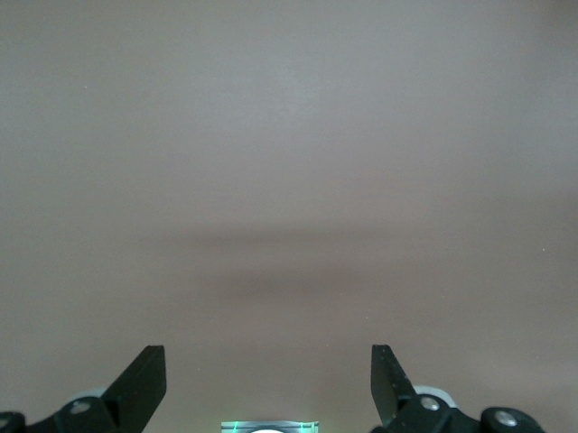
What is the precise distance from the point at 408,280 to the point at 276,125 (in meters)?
0.361

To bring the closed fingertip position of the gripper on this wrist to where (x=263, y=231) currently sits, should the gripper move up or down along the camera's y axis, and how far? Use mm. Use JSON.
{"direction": "up", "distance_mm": 43}

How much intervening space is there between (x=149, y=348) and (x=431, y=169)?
53.4cm

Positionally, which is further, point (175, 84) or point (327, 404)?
point (327, 404)

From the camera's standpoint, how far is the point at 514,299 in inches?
25.41

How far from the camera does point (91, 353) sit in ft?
2.137

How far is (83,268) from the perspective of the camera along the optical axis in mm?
618

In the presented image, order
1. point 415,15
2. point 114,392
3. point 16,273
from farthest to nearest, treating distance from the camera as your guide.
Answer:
point 16,273, point 415,15, point 114,392

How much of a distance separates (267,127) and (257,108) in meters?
0.034

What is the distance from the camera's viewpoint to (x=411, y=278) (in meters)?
0.634

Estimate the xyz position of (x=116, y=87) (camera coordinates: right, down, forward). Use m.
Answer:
(-0.282, -0.213, 0.557)

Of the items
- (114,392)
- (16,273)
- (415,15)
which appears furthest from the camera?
(16,273)

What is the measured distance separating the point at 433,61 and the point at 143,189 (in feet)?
1.710

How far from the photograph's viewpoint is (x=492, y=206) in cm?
60.9

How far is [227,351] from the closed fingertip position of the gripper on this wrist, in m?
0.537

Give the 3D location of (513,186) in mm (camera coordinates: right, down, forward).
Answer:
(385, -59, 603)

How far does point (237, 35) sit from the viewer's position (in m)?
0.544

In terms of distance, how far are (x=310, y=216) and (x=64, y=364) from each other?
0.542 m

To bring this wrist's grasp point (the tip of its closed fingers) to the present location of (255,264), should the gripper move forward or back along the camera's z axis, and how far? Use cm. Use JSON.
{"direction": "forward", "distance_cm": 45.8}

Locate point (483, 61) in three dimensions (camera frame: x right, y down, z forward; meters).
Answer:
(0.309, -0.256, 0.560)

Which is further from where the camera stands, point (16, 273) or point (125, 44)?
point (16, 273)

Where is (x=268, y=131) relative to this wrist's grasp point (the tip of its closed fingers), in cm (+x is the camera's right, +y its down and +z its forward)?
(-2.8, -20.9, 41.1)

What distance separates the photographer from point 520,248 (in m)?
0.626

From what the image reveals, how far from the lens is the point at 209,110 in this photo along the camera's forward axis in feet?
1.860

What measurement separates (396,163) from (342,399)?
0.462m

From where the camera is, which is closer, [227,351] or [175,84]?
[175,84]

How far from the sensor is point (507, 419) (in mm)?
94
